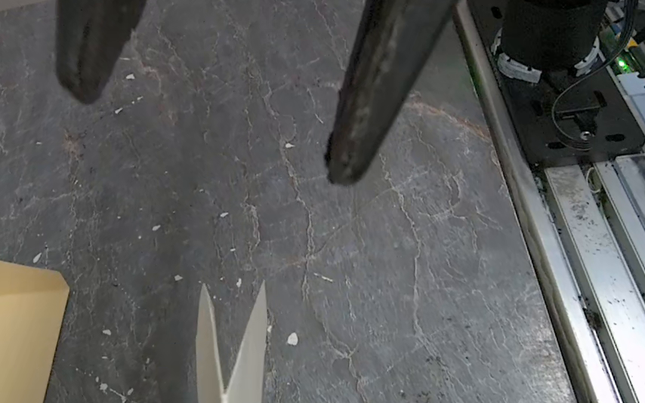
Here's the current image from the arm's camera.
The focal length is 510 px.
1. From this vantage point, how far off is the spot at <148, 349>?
Roughly 332 millimeters.
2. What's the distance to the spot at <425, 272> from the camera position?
Looks like 347 millimeters.
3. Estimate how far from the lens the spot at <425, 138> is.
Somewhere near 410 millimeters.
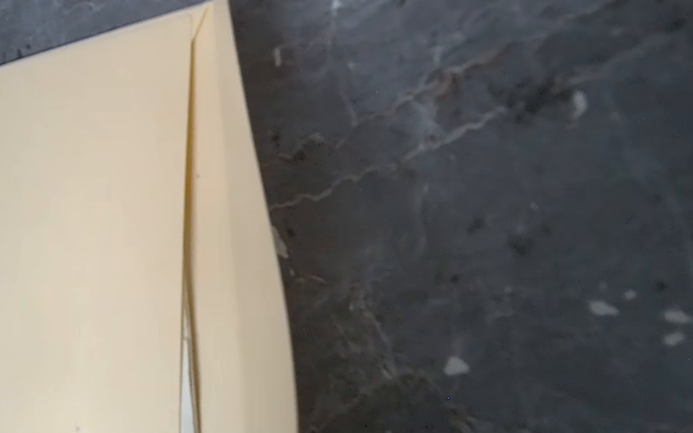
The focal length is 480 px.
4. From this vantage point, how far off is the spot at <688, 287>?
Roughly 85 millimeters.
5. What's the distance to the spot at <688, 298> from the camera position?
Looks like 85 millimeters.
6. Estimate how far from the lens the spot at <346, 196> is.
Somewhere near 100 millimeters.
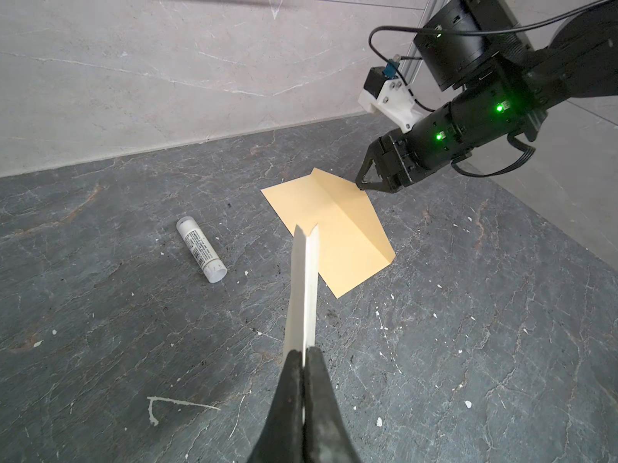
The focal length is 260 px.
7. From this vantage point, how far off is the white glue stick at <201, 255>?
Roughly 328 millimeters.
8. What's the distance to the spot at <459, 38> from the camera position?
Looks like 229 millimeters.
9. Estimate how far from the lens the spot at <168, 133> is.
Somewhere near 486 millimeters.
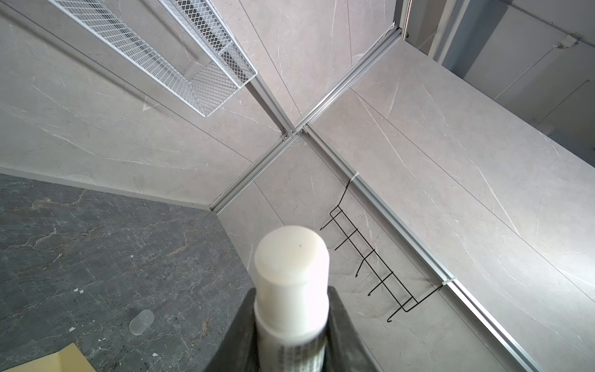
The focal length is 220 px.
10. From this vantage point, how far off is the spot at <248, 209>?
Roughly 861 millimeters.
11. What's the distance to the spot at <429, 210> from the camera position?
Looks like 674 millimeters.
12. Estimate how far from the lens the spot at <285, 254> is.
Somewhere near 65 millimeters.
